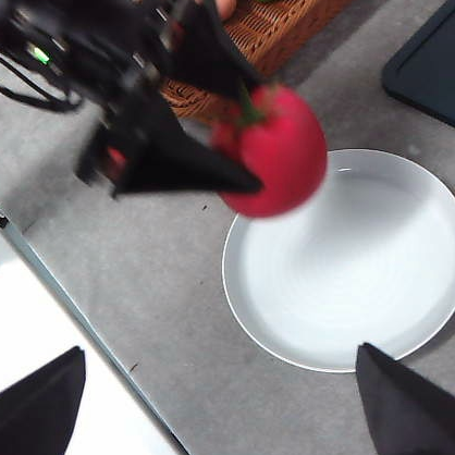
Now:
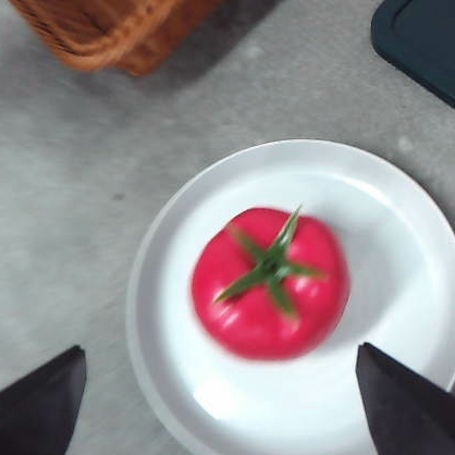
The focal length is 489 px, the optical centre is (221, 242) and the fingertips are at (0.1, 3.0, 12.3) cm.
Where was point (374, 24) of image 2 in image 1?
[383, 76]
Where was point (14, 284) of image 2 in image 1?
[130, 275]
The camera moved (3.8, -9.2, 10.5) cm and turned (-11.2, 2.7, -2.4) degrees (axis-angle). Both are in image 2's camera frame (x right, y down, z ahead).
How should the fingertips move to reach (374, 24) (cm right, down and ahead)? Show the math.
Match in image 1: (383, 76)
Lens distortion: small
With the camera's turn undone = (383, 76) rotated by (11.2, -2.7, 2.4) degrees = (380, -29)
Parallax in y = -29 − 24 = -53 px
Pixels from centre = -29 − 242 = -271 px
Depth = (focal length × move down − pixels from centre × move ahead) / parallax = (489 × (-9.2) − (-271) × 10.5) / (-53) = (-4498.8 − (-2845.5)) / (-53) = -1653.3 / (-53) = 31.2 cm
Right of the camera = (x − centre x) × depth / focal length = (374 − 221) × 31.2 / 489 = 9.8 cm
Down from the camera = (y − centre y) × depth / focal length = (24 − 242) × 31.2 / 489 = -13.9 cm
Offset = (right, down, depth) − fingertips = (9.8, -13.9, 31.2) − (0.1, 3.0, 12.3) = (9.7, -16.9, 18.9) cm
Is that point where the fingertips would close? no
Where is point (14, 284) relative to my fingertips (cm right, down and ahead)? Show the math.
Match in image 1: (130, 275)
Lens distortion: small
With the camera's turn undone = (130, 275) rotated by (11.2, -2.7, 2.4) degrees = (106, 174)
Parallax in y = 174 − 284 = -110 px
Pixels from centre = 174 − 242 = -68 px
Depth = (focal length × move down − pixels from centre × move ahead) / parallax = (489 × (-9.2) − (-68) × 10.5) / (-110) = (-4498.8 − (-714)) / (-110) = -3784.8 / (-110) = 34.4 cm
Right of the camera ≈ -14.4 cm
Down from the camera ≈ 3.0 cm
Offset = (right, down, depth) − fingertips = (-14.4, 3.0, 34.4) − (0.1, 3.0, 12.3) = (-14.5, 0.0, 22.1) cm
Is that point where the fingertips would close? no
